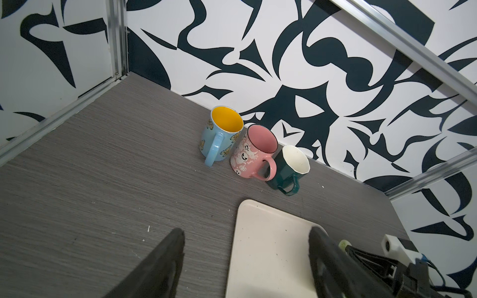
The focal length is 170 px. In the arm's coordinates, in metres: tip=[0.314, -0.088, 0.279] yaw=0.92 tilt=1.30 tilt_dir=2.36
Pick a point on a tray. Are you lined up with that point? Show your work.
Tray: at (271, 245)
Going straight down, the gripper lands at: (169, 296)
Offset right in the image ≈ 0.195 m
Offset up in the image ≈ 0.087 m
Image right, in the arm's axes = (cos(yaw), sin(yaw)) = (cos(0.92), sin(0.92)) = (0.606, 0.796)
Image up, in the arm's axes = (-sin(yaw), cos(yaw)) = (-0.796, 0.606)
Move = offset right × image right + offset up × image up = 0.195 × (0.606, 0.796) + 0.087 × (-0.796, 0.606) = (0.049, 0.208) m
New position = tip + move = (0.314, -0.088) + (0.049, 0.208) = (0.363, 0.120) m
Distance to move = √(0.049² + 0.208²) = 0.214 m
Lined up (within 0.02 m)? 0.214 ≥ 0.02, so no
